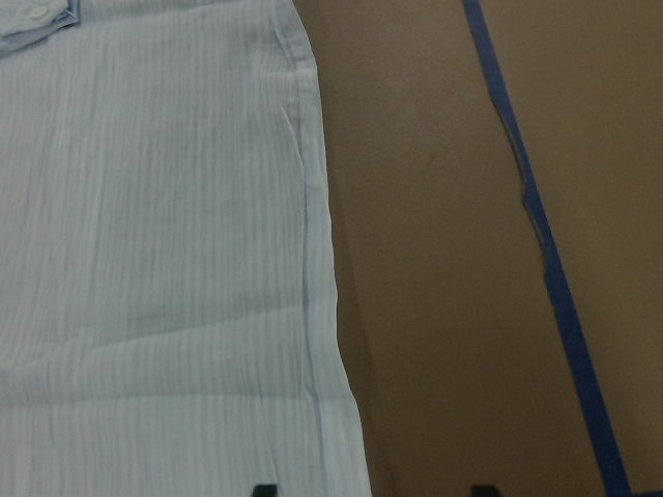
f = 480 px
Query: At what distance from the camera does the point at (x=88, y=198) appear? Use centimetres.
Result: Approx. 27.4 cm.
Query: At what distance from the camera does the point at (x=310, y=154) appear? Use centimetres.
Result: Approx. 26.5 cm.
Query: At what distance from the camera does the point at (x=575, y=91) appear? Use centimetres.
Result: Approx. 26.0 cm.
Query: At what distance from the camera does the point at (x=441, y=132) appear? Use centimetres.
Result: Approx. 26.2 cm.
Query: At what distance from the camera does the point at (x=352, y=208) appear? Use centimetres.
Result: Approx. 25.3 cm.
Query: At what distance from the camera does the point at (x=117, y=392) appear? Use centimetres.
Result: Approx. 23.3 cm.
